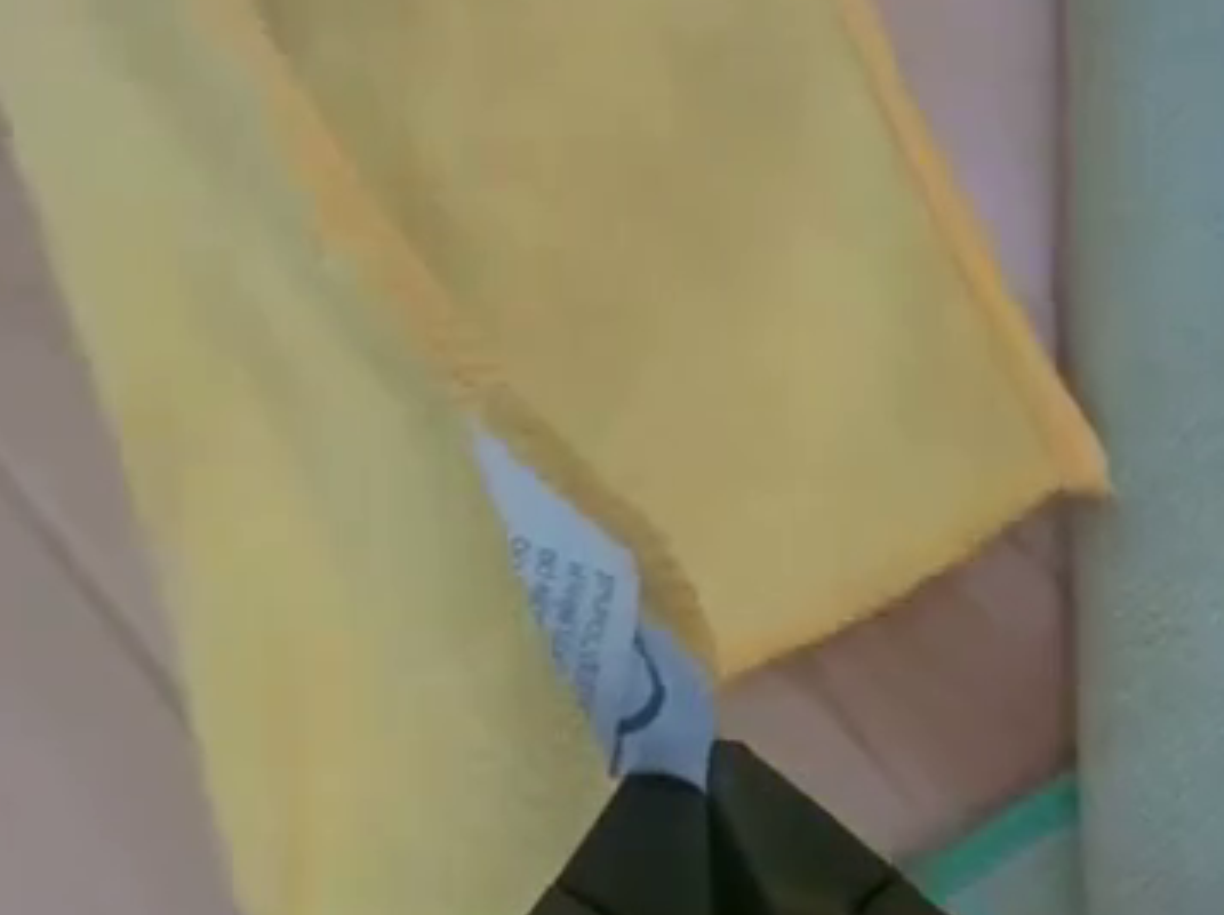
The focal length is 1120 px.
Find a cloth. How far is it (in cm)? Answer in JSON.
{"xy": [550, 210], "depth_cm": 18.6}
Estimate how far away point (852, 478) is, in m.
0.172
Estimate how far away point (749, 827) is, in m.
0.085
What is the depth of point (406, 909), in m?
0.186
